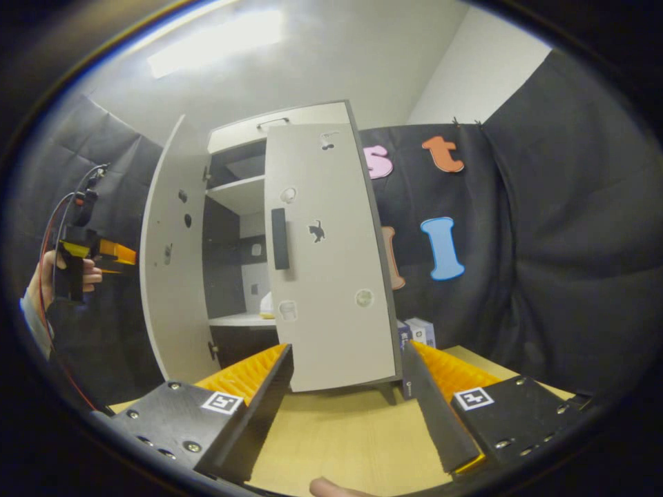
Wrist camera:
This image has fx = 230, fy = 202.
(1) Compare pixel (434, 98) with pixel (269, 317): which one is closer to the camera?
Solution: Pixel (269, 317)
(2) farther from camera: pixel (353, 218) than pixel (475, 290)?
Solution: No
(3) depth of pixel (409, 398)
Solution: About 0.435 meters
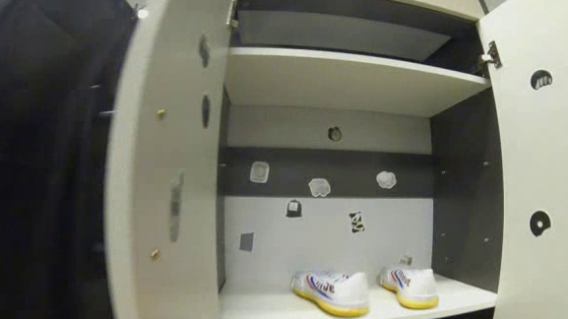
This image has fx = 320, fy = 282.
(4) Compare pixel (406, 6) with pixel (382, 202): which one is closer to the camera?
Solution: Pixel (406, 6)
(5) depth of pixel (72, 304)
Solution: About 0.577 meters
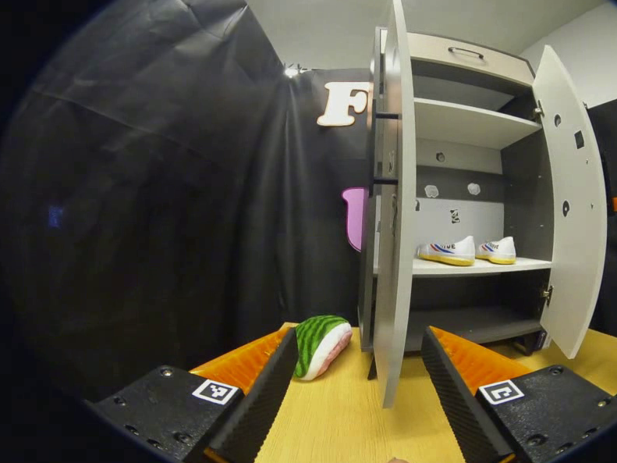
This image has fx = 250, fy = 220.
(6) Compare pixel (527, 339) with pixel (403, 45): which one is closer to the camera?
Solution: Pixel (403, 45)
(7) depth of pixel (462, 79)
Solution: About 0.508 meters
